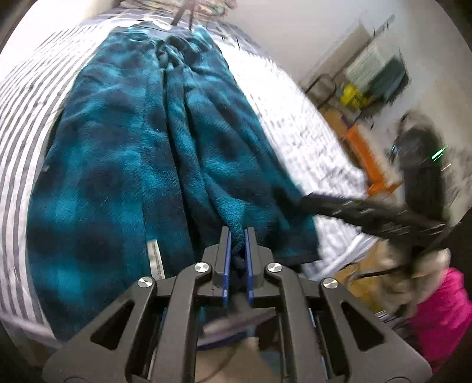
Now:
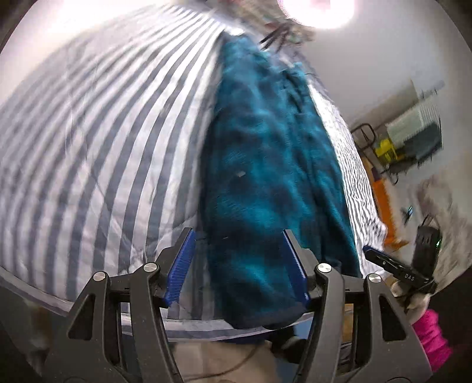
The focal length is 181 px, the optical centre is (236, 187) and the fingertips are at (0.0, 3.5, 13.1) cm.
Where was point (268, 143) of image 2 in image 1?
[96, 119]
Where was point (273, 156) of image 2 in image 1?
[99, 132]
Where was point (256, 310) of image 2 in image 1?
[59, 324]
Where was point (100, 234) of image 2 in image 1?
out of view
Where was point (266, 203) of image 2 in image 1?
[75, 192]
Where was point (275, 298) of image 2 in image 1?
[79, 312]
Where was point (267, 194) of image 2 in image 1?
[79, 180]
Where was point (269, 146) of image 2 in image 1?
[96, 122]
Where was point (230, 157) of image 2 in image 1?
[47, 154]
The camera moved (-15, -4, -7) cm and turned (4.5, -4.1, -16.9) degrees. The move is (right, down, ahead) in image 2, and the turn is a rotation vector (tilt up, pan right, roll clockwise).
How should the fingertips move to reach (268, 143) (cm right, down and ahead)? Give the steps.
Same point in image 1: (96, 119)
Lens distortion: too large to triangulate
Depth ≈ 20.8 cm
Right of the camera ≈ 3.8 cm
Down from the camera ≈ -5.2 cm
Offset = (right, down, depth) - fingertips = (3.8, -5.2, 20.8) - (0.0, 3.5, 13.1) = (3.8, -8.7, 7.7) cm
Between the fingers? no
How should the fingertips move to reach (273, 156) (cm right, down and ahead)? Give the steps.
Same point in image 1: (99, 132)
Lens distortion: too large to triangulate
Depth ≈ 20.6 cm
Right of the camera = (x - centre x) · depth / focal length = (273 - 236) · 20.6 / 181 = 4.2 cm
Down from the camera = (y - centre y) · depth / focal length = (156 - 187) · 20.6 / 181 = -3.5 cm
Offset = (right, down, depth) - fingertips = (4.2, -3.5, 20.6) - (0.0, 3.5, 13.1) = (4.2, -7.0, 7.5) cm
Between the fingers? no
